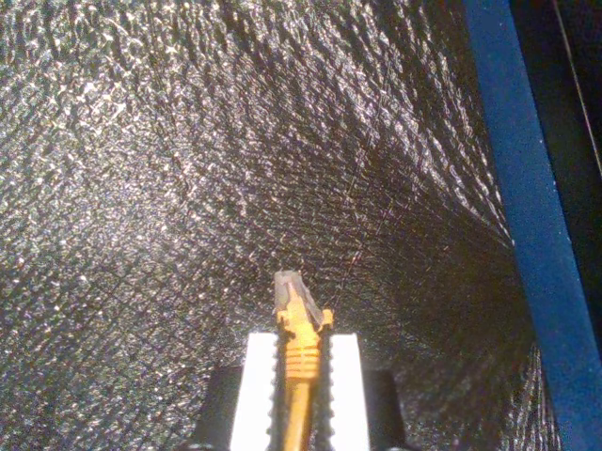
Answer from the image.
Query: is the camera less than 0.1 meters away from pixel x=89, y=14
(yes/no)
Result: no
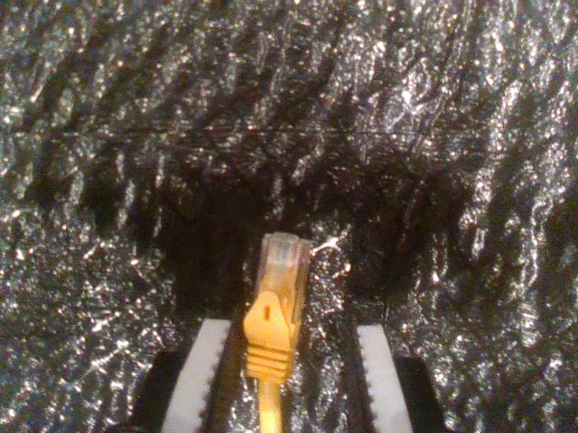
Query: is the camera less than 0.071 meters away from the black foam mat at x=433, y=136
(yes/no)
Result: no
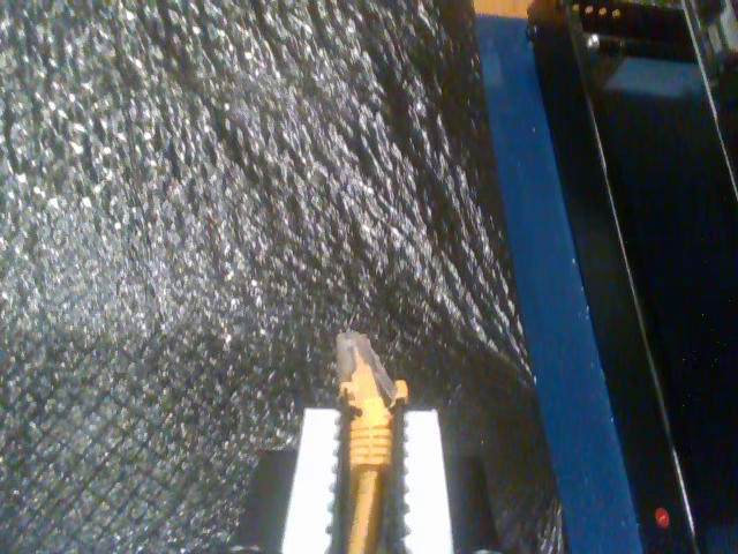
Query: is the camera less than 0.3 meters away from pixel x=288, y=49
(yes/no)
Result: no
